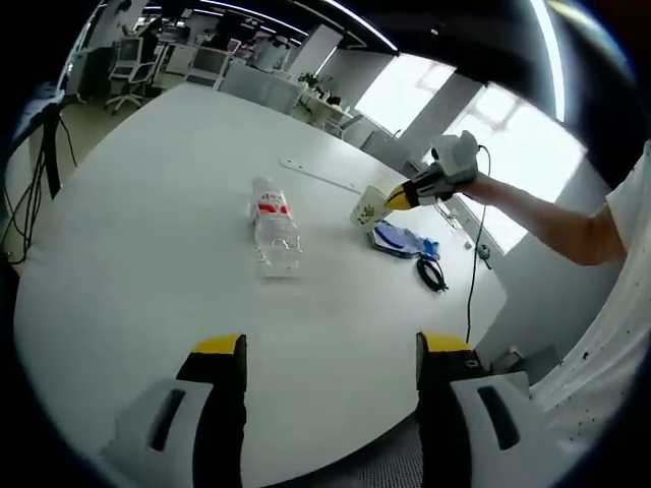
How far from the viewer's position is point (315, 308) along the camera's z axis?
10.83 inches

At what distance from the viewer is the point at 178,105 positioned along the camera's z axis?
433mm

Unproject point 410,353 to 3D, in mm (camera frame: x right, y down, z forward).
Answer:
(133, 187, 309)

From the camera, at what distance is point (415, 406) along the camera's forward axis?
0.767 feet

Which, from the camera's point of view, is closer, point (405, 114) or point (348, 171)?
point (348, 171)

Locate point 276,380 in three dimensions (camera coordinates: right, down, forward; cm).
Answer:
(-5.6, 14.0, 18.0)

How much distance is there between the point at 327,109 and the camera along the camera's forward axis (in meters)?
3.23

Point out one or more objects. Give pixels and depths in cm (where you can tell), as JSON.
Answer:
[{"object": "round white worktop", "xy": [132, 234]}, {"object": "blue packet", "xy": [397, 242], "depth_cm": 54.0}, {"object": "clear bottle", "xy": [276, 229]}, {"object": "black cable", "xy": [431, 273]}, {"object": "paper cup", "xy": [367, 206], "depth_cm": 41.2}, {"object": "white strip", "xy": [318, 178], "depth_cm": 56.9}]

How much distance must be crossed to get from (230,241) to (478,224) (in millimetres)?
2595

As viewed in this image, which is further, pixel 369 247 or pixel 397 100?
pixel 397 100

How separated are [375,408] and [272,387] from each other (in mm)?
137

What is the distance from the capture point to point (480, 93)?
194.2 centimetres

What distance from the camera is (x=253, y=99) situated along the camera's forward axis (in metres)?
0.88

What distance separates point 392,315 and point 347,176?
515 millimetres

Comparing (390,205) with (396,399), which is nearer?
(396,399)

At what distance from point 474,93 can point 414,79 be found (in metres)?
1.35

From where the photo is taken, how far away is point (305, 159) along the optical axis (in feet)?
2.03

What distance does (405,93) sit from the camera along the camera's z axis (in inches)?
121.58
